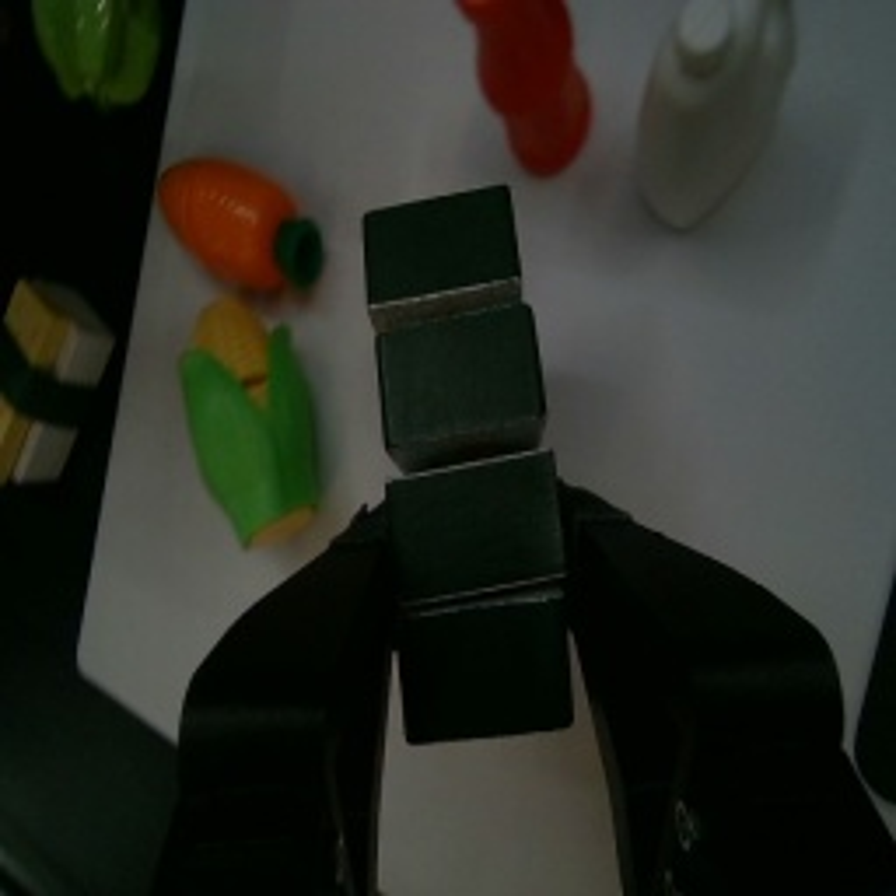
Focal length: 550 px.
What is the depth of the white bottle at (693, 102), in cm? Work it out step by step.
Real size ≈ 3.5 cm
Endpoints: (644, 87), (771, 127)
Size in the image = √((771 − 644)² + (127 − 87)²) = 133 px
Distance from the camera = focal length × real size / size in the image = 550 × 3.5 / 133 = 14.5 cm
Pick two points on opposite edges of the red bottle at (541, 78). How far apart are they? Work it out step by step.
Real size ≈ 3.0 cm
Endpoints: (483, 94), (578, 69)
Size in the image = √((578 − 483)² + (94 − 69)²) = 98 px
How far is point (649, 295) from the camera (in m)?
0.173
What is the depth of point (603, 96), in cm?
18.2
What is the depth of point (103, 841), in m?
0.255
